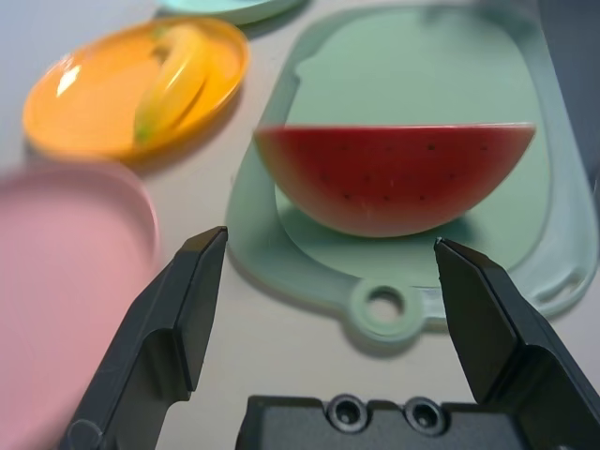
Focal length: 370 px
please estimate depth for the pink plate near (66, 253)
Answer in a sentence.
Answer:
Relative to the camera, the pink plate near (66, 253) sits at a depth of 9.6 inches.
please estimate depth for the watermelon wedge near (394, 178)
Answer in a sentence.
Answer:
Relative to the camera, the watermelon wedge near (394, 178) sits at a depth of 7.3 inches.
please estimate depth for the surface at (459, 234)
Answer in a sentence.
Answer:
Relative to the camera, the surface at (459, 234) sits at a depth of 8.3 inches.
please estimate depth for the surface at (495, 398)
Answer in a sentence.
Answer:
Relative to the camera, the surface at (495, 398) sits at a depth of 3.5 inches.
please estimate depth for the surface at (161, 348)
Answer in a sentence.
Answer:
Relative to the camera, the surface at (161, 348) sits at a depth of 3.2 inches.
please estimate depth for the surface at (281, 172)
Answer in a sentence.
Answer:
Relative to the camera, the surface at (281, 172) sits at a depth of 7.7 inches.
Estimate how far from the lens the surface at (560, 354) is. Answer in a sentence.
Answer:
Looking through the camera, the surface at (560, 354) is about 3.0 inches away.
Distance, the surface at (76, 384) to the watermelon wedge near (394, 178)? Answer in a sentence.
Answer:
Taking depth into account, the surface at (76, 384) and the watermelon wedge near (394, 178) are 7.6 inches apart.
